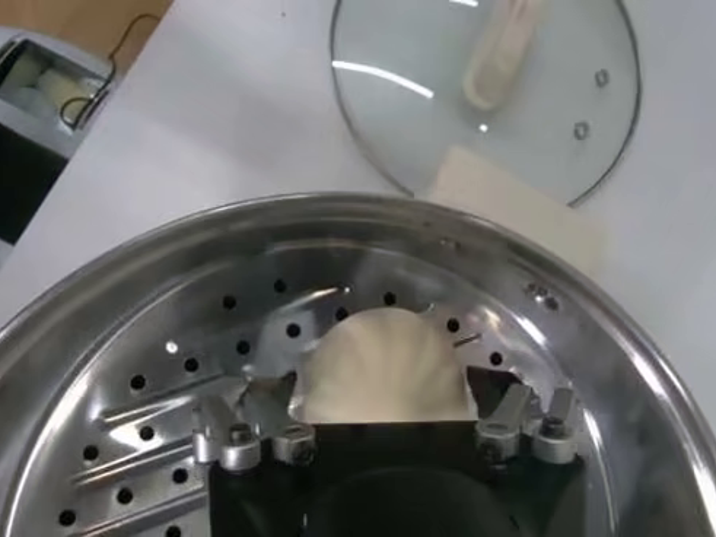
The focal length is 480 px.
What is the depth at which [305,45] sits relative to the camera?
0.408 meters

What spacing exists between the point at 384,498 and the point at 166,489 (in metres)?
0.133

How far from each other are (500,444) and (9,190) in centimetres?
90.4

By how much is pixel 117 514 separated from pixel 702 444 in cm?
24.3

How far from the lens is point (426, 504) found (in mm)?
126

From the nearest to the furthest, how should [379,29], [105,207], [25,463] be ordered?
[25,463], [105,207], [379,29]

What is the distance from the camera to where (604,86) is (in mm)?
438

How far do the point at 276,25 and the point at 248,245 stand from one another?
26.8 cm

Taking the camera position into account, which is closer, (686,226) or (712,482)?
(712,482)

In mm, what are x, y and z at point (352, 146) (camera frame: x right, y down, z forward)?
(-4, -101, 401)

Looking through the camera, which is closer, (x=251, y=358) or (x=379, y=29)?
(x=251, y=358)

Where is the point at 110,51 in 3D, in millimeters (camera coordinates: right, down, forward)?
(-551, -481, 1083)

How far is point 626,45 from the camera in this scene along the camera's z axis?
44.5 centimetres

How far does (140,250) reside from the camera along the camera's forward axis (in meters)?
0.193

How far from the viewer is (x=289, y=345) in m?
0.240

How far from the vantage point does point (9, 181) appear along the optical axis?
786 mm

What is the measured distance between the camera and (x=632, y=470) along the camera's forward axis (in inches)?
7.94
